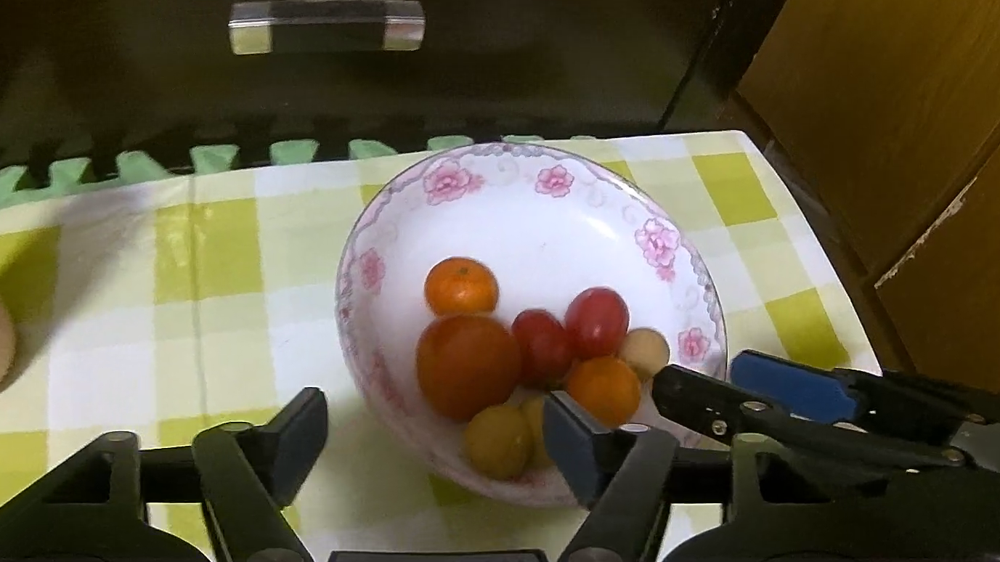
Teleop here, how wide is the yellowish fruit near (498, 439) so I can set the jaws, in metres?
Maybe 0.025 m.

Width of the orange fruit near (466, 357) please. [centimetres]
I'd say 4.0 cm.

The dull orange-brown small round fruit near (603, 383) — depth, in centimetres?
About 21.4 cm from the camera.

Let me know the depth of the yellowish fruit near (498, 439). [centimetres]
That's 19.0 cm.

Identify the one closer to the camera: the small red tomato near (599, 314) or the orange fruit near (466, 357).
I'd say the orange fruit.

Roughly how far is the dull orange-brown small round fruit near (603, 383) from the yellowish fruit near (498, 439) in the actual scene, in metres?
I'd say 0.054 m.

